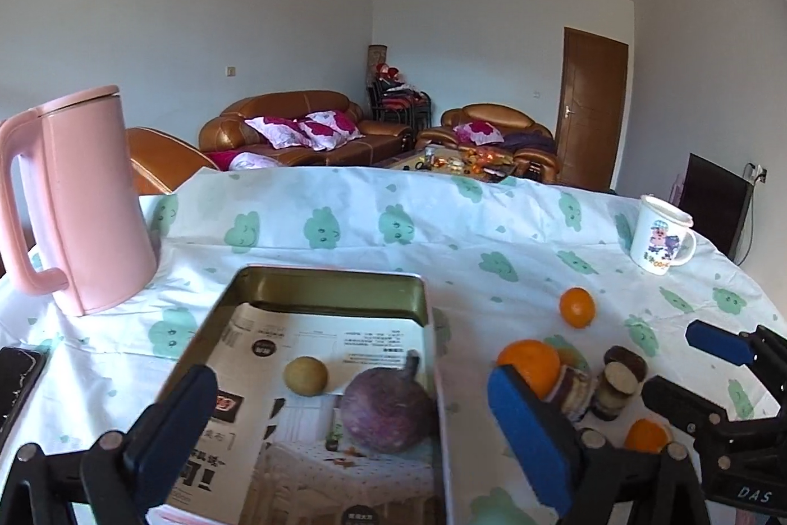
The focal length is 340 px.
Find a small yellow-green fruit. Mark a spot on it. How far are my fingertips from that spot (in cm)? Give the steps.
Where the fingertips would meet: at (350, 361), depth ~ 13.1 cm
Small yellow-green fruit: at (306, 376), depth ~ 20.2 cm
Forward = object depth - fingertip depth = 20.2 - 13.1 = 7.1 cm
Right of the fingertips ~ -2.8 cm
Down from the fingertips ~ 2.9 cm
Total distance = sqrt(forward**2 + right**2 + down**2) = sqrt(7.1**2 + (-2.8)**2 + 2.9**2) = 8.2 cm
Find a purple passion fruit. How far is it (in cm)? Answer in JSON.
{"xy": [389, 412], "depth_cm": 15.9}
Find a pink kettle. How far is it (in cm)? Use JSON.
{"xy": [80, 202], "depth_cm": 23.6}
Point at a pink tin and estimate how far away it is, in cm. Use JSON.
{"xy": [305, 289], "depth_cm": 27.8}
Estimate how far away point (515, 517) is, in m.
0.135
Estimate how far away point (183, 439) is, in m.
0.076
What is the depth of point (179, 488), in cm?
14.1
